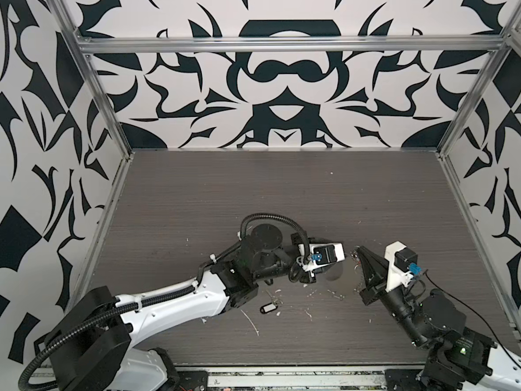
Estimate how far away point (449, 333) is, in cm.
54.2
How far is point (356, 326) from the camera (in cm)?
85.9
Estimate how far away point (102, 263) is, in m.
0.964
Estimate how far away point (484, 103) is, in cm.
107.0
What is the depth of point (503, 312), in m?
0.882
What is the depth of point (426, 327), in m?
0.548
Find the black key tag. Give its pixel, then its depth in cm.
(265, 309), 87.0 cm
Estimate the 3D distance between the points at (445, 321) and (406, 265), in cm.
10.0
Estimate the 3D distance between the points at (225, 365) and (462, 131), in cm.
107.9
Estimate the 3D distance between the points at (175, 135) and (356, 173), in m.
0.677
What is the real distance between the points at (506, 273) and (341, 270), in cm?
54.6
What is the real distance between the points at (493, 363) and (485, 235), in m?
0.620
